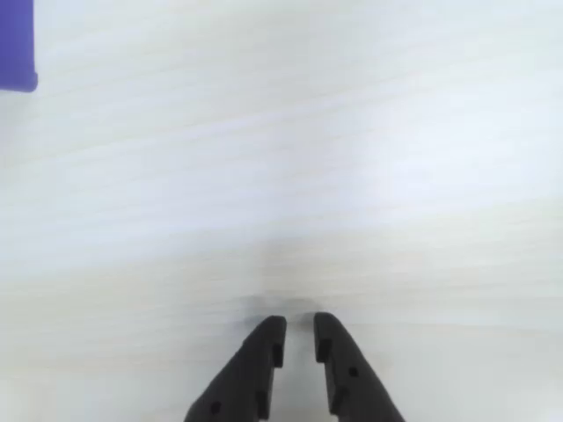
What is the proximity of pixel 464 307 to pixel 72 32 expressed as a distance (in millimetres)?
209

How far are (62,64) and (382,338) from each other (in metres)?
0.189

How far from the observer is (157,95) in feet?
0.453

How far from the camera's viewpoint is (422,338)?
4.78 inches

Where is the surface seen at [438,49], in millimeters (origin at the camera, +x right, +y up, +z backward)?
(71, 71, -120)

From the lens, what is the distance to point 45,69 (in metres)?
0.146

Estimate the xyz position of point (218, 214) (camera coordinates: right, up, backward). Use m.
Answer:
(-0.017, 0.007, -0.134)

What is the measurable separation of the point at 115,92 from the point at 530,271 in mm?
188

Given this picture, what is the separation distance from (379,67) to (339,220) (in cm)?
6.3

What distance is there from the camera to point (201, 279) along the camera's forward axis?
0.136m

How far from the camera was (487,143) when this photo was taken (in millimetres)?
117

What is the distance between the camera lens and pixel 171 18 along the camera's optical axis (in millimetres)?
136

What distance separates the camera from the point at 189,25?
13.5 cm

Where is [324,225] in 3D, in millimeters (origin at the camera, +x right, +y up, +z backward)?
(28, 2, -127)

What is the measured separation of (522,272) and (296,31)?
0.430 ft

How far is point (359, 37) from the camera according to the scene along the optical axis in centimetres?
12.5

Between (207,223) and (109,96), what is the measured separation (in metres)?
0.075

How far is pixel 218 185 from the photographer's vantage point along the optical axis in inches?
5.26
